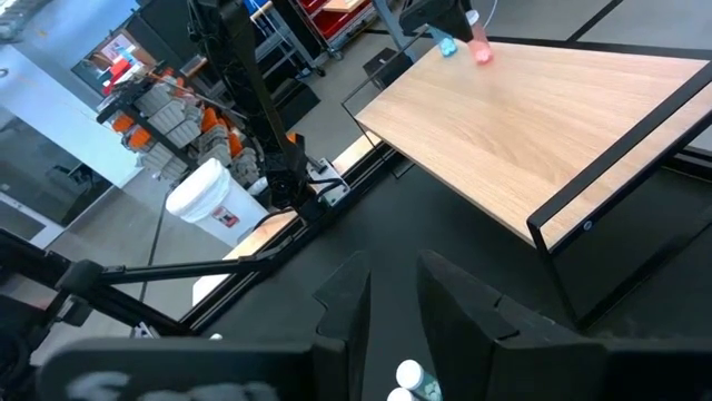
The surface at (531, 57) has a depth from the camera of 0.409 metres.
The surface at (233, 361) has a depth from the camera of 0.034 metres.
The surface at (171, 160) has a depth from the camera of 2.502 metres.
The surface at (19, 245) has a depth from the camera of 0.526 metres.
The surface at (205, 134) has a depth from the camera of 2.843 metres.
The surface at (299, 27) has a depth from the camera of 3.937 metres.
